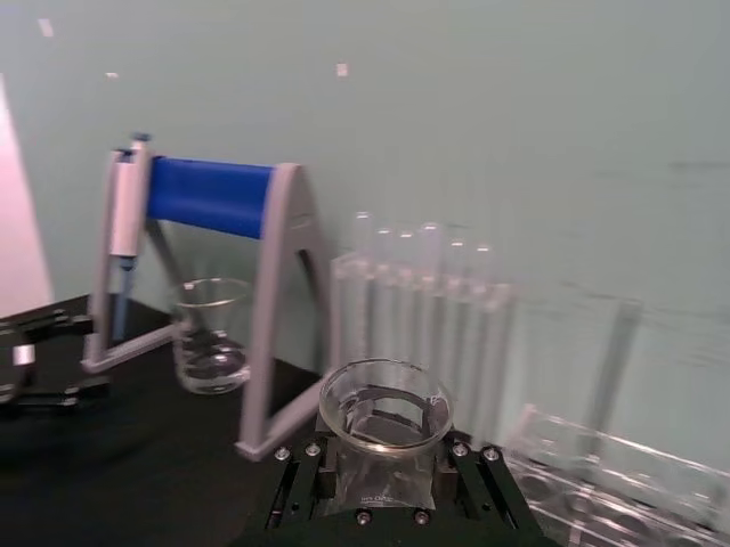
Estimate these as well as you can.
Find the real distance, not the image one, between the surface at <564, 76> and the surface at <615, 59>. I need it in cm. 3.4
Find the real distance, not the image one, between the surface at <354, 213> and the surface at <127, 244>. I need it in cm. 25.4
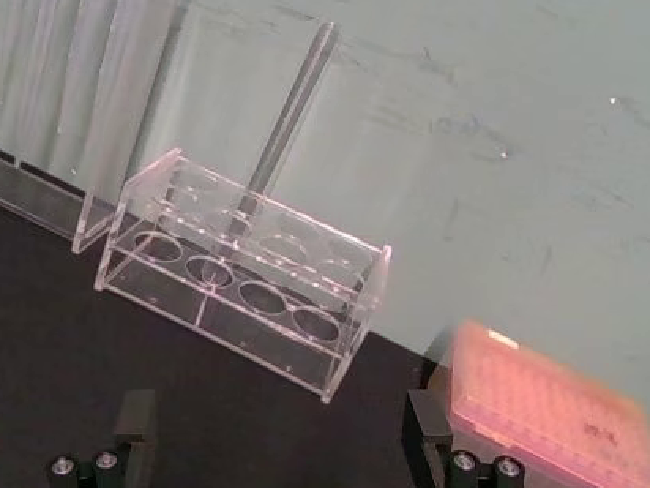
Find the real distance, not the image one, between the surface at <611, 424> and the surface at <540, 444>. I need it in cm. 6.1
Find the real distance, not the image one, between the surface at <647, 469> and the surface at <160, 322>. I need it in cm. 27.2
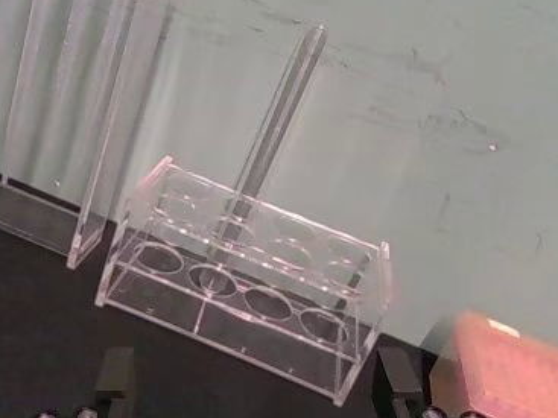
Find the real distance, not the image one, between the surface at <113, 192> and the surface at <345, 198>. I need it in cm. 16.2
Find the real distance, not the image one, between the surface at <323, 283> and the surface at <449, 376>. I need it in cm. 9.7
